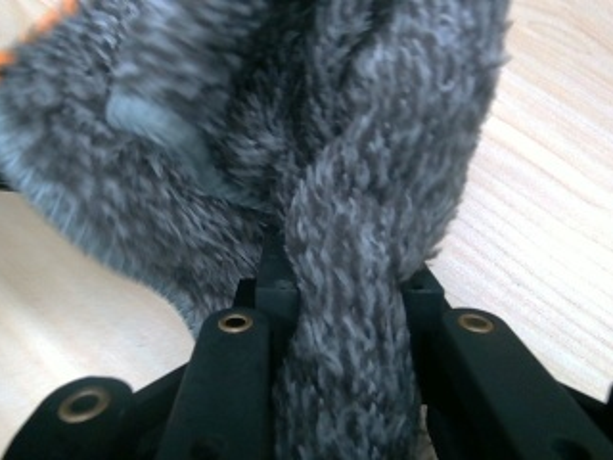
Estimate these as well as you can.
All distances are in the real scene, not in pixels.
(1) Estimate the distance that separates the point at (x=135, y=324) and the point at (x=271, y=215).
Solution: Estimated: 4.5 inches.
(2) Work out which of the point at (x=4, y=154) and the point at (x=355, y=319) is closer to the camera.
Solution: The closer one is the point at (x=355, y=319).
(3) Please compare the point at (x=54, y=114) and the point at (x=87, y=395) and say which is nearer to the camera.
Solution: The point at (x=87, y=395) sits closer.
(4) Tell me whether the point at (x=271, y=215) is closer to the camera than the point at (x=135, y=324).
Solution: Yes
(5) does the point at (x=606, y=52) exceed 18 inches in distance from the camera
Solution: No
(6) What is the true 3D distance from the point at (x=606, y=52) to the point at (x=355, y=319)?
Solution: Approximately 9.8 inches.
